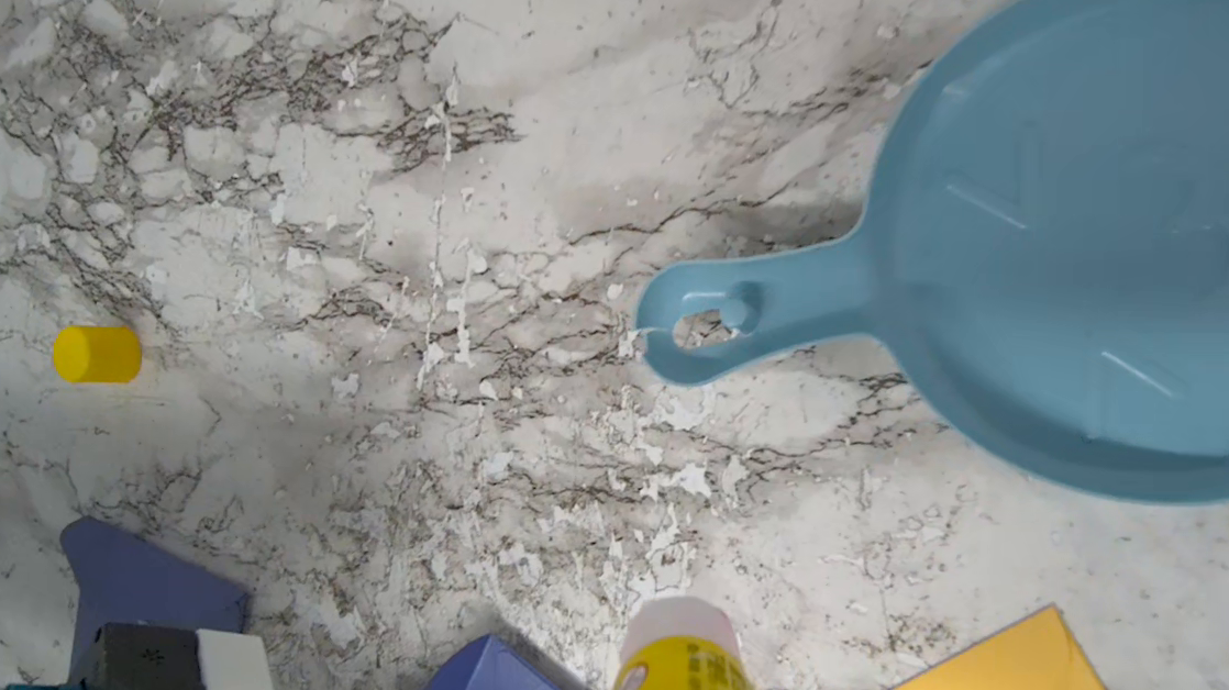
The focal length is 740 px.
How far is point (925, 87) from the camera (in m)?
0.224
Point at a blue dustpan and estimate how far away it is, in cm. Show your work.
Position in the image: (1104, 259)
Opposite edges: (959, 42), (1040, 475)
Size in pixels = sqrt((1040 - 959)^2 + (475 - 42)^2) = 441 px
Physical size ≈ 12.5 cm
Distance = focal length * physical size / size in pixels = 740 * 12.5 / 441 = 21.0 cm
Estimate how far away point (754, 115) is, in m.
0.262
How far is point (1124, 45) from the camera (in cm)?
22.0
